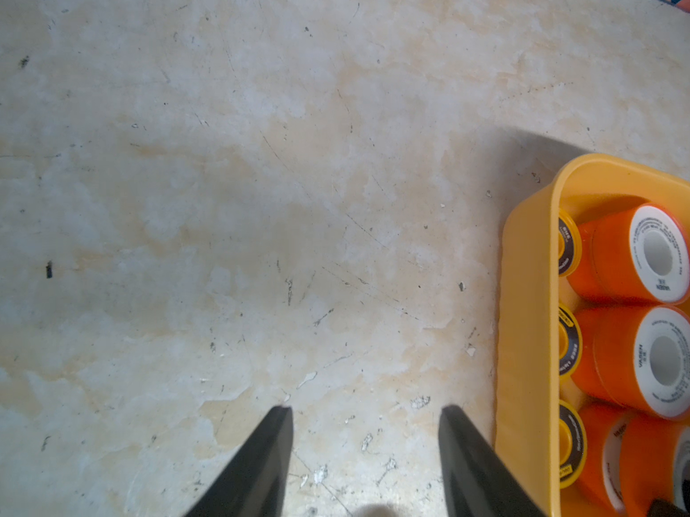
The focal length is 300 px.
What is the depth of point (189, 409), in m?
0.176
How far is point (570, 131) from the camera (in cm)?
29.2
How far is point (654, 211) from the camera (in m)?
0.224
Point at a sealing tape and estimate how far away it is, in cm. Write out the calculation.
Pixel: (660, 255)
Edges: (631, 302), (633, 208)
Apparent size = sqrt((633 - 631)**2 + (302 - 208)**2) = 94 px
Actual size ~ 6.4 cm
Depth = focal length * actual size / apparent size = 300 * 6.4 / 94 = 20.4 cm
